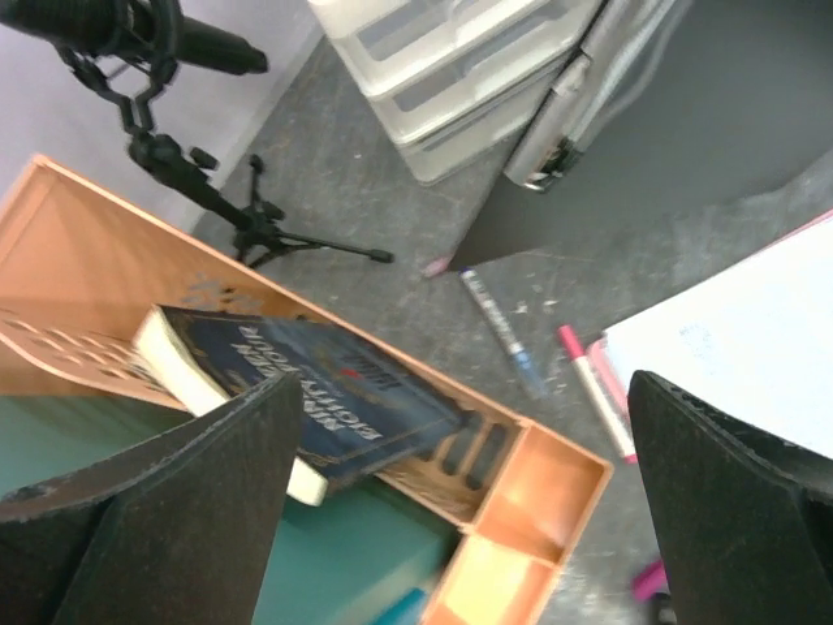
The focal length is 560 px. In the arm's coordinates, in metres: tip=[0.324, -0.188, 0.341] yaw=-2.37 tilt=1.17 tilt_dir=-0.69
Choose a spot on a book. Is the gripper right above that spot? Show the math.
Book: pixel (380, 417)
Where the gripper would land: (564, 436)
Gap right in the picture ≈ -0.116 m
Gap up in the picture ≈ 0.013 m
Picture right, in the arm's axes = (cos(yaw), sin(yaw)) = (cos(-2.37), sin(-2.37)) = (-0.717, -0.697)
Picture up, in the arm's axes = (-sin(yaw), cos(yaw)) = (0.697, -0.717)
Move = gap right × picture right + gap up × picture up = -0.116 × (-0.717, -0.697) + 0.013 × (0.697, -0.717) = (0.092, 0.072) m
Goal = tip + move = (0.324, -0.188) + (0.092, 0.072) = (0.416, -0.116) m
Length of the move = √(0.092² + 0.072²) = 0.117 m
Lined up (within 0.02 m)? 0.117 ≥ 0.02, so no
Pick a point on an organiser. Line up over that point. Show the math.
Organiser: pixel (457, 85)
Where the gripper would land: (564, 436)
Gap right in the picture ≈ -0.069 m
Gap up in the picture ≈ 0.276 m
Picture right, in the arm's axes = (cos(yaw), sin(yaw)) = (cos(-2.37), sin(-2.37)) = (-0.717, -0.697)
Picture up, in the arm's axes = (-sin(yaw), cos(yaw)) = (0.697, -0.717)
Move = gap right × picture right + gap up × picture up = -0.069 × (-0.717, -0.697) + 0.276 × (0.697, -0.717) = (0.242, -0.150) m
Goal = tip + move = (0.324, -0.188) + (0.242, -0.150) = (0.566, -0.338) m
Length of the move = √(0.242² + (-0.150)²) = 0.285 m
Lined up before the move (within 0.02 m)? 0.285 ≥ 0.02, so no
